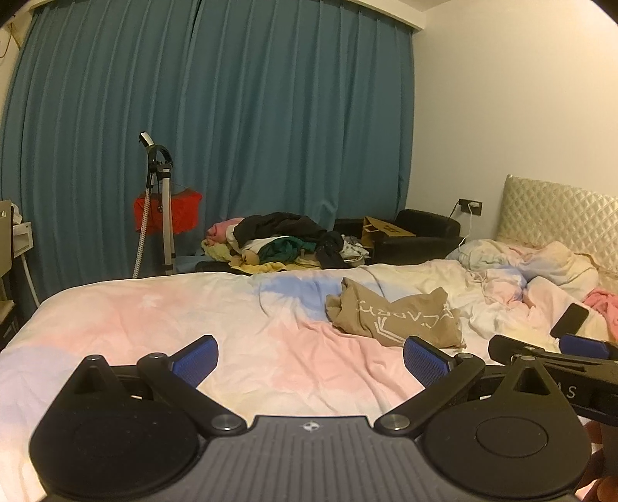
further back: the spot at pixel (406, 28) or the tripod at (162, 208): the spot at pixel (406, 28)
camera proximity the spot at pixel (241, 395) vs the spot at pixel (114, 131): the spot at pixel (241, 395)
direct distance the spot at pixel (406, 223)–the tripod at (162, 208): 172cm
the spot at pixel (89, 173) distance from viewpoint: 146cm
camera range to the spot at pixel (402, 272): 110cm
